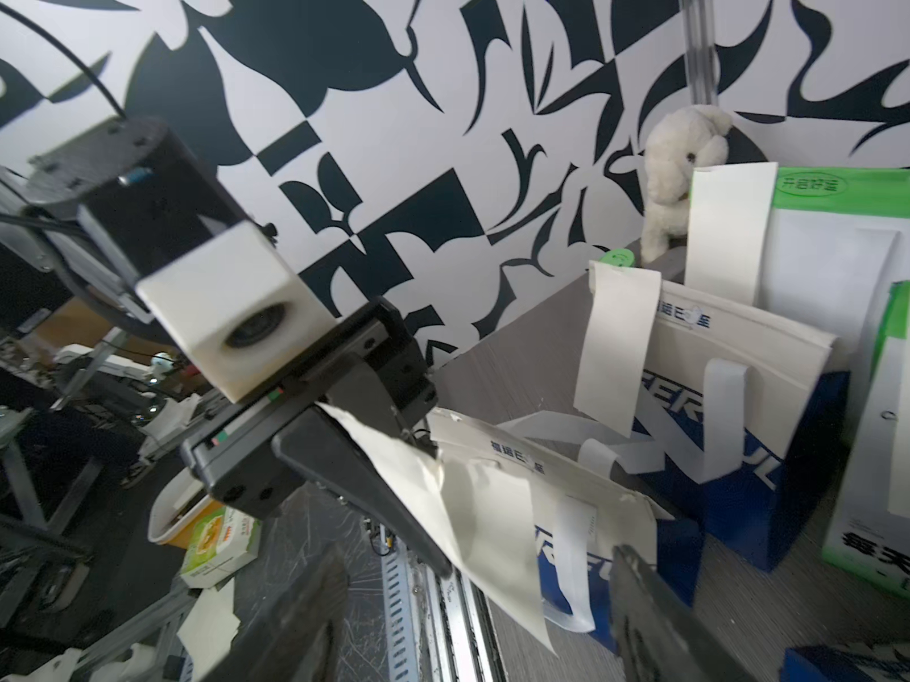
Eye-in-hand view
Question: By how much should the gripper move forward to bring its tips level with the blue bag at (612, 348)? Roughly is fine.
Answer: About 0.25 meters along the axis.

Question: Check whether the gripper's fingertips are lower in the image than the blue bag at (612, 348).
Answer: Yes.

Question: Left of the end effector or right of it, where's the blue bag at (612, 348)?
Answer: It's right for the blue bag at (612, 348).

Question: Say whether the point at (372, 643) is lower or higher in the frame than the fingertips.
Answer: In the frame, the point at (372, 643) appears lower than the fingertips.

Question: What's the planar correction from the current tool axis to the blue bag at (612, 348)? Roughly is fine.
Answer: You'd move 0.11 meters to the right and 0.07 meters down.

